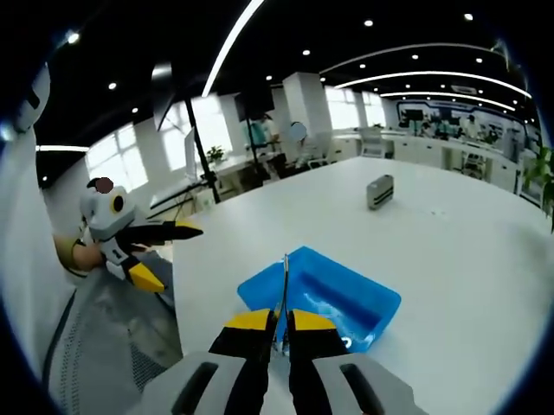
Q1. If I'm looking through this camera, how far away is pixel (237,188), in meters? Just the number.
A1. 3.067

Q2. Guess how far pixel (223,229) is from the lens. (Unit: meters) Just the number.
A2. 0.512

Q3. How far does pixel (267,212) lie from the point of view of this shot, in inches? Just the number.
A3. 21.8

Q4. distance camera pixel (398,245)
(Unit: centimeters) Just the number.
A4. 28.9

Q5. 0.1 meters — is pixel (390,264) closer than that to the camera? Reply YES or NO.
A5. NO.

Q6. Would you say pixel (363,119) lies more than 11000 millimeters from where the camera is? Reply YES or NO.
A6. NO.

